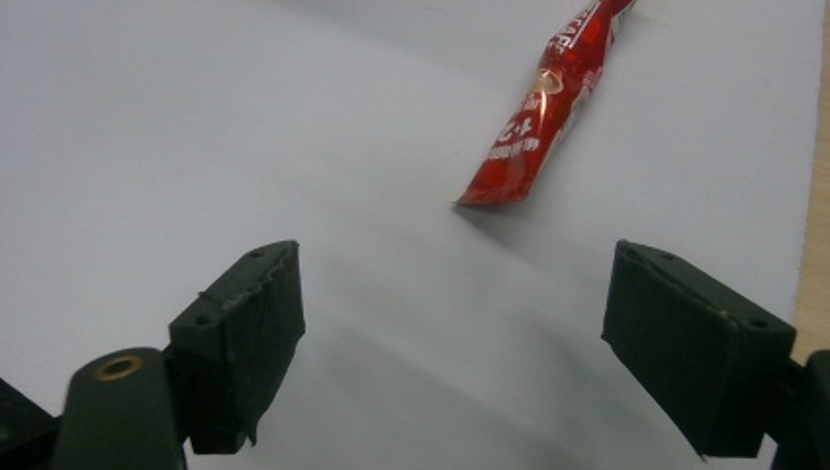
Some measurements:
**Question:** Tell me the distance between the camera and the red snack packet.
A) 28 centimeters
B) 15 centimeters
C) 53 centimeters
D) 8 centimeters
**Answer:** B

